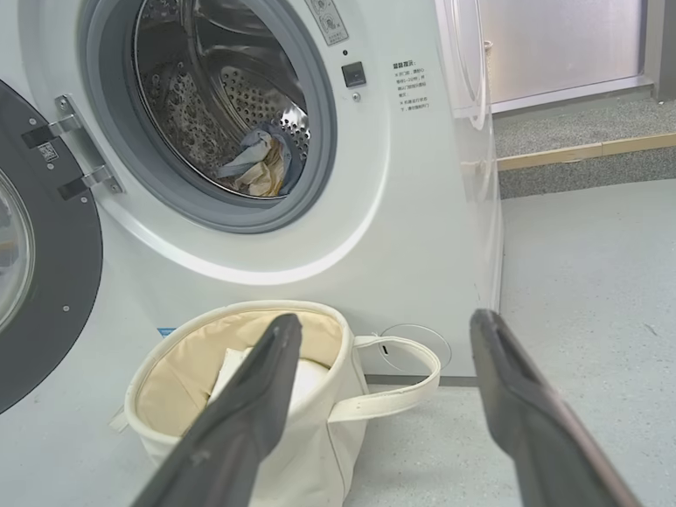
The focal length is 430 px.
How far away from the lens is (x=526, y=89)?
4.209 feet

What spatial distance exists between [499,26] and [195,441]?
1416 millimetres

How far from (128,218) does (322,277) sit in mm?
318

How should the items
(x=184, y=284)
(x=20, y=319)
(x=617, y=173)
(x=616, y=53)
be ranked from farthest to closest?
(x=616, y=53) → (x=617, y=173) → (x=184, y=284) → (x=20, y=319)

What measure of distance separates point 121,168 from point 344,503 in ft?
1.830

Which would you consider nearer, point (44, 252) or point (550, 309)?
point (44, 252)

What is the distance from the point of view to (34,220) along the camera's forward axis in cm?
57.6

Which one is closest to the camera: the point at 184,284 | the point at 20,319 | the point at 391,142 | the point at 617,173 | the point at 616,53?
the point at 391,142

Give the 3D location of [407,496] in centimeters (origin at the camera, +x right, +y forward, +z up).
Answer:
(8.9, 54.1, -31.7)

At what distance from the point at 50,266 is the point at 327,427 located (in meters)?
0.421

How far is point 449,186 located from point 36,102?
0.542 meters

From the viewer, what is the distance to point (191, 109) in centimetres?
87.1

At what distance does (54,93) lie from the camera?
1.961 ft

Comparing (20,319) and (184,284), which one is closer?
(20,319)

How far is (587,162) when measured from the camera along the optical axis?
102.4cm

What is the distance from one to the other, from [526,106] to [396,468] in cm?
111.9

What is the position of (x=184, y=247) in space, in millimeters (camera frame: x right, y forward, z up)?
(-239, 699, 8)

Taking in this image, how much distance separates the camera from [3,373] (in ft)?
1.866

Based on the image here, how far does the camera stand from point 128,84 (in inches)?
24.11

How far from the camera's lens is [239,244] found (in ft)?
2.172

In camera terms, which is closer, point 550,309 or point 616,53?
point 550,309

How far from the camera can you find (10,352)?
0.571 meters

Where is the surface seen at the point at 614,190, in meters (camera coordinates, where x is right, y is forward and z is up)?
(0.694, 1.016, 0.161)
